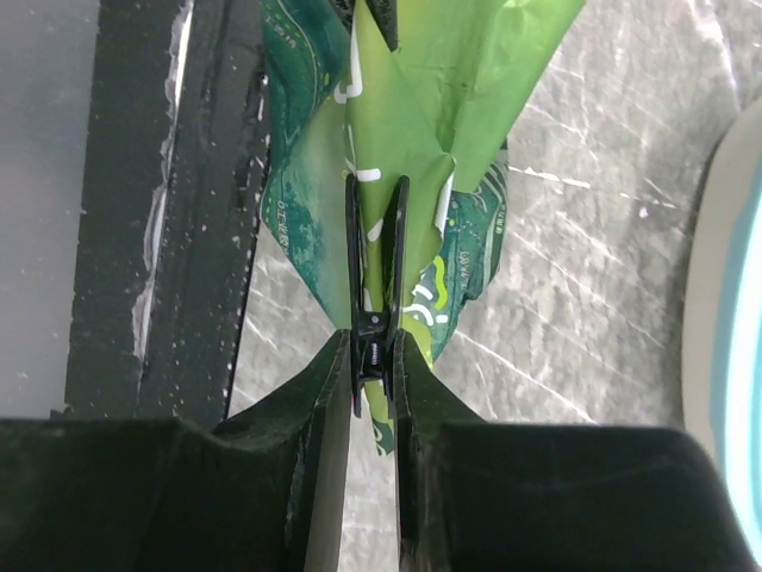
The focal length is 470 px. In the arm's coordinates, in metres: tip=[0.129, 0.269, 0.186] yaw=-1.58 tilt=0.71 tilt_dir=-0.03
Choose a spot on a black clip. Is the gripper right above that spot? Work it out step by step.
Black clip: pixel (374, 328)
Where the gripper would land: (373, 341)
Gap right in the picture ≈ 0.001 m
Gap up in the picture ≈ 0.006 m
Picture right, in the arm's axes = (cos(yaw), sin(yaw)) = (cos(-1.58), sin(-1.58)) = (-0.009, -1.000)
Picture up, in the arm's axes = (-sin(yaw), cos(yaw)) = (1.000, -0.009)
Move = gap right * picture right + gap up * picture up = 0.001 * (-0.009, -1.000) + 0.006 * (1.000, -0.009) = (0.006, -0.001) m
Goal = tip + move = (0.129, 0.269) + (0.006, -0.001) = (0.135, 0.268) m
Length of the move = sqrt(0.006^2 + (-0.001)^2) = 0.006 m
Lined up (within 0.02 m)? 0.006 < 0.02, so yes
